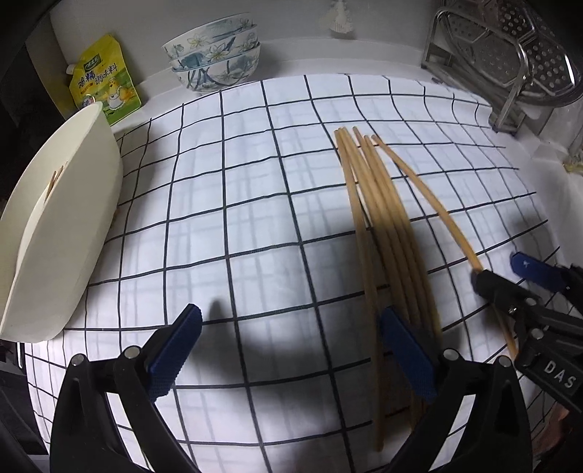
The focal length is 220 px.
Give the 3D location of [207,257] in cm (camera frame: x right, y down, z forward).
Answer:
(-5.4, 0.9, 13.6)

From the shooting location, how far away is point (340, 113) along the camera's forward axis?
19.3 centimetres

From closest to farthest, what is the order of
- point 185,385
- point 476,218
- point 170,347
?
point 170,347, point 185,385, point 476,218

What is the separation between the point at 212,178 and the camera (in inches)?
6.46

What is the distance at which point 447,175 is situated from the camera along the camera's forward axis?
0.156 m

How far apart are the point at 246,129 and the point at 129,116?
26.2 cm

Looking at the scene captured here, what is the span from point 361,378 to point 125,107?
0.461 meters

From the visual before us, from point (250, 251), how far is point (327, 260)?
0.047 metres

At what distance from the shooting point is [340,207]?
0.147 m

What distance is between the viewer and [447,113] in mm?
193

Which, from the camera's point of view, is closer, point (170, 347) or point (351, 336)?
point (170, 347)

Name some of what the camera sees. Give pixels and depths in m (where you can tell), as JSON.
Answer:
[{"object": "white oval container", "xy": [62, 236]}, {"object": "yellow seasoning pouch", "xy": [102, 80]}, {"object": "checked cloth", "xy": [237, 218], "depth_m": 0.147}]

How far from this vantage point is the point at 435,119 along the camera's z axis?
192 mm

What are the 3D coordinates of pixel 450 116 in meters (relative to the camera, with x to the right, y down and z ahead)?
(0.200, -0.160, 0.193)

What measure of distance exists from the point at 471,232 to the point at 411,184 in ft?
0.209

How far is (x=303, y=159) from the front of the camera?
0.167 meters

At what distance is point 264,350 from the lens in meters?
0.111

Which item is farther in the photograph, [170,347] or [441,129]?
[441,129]
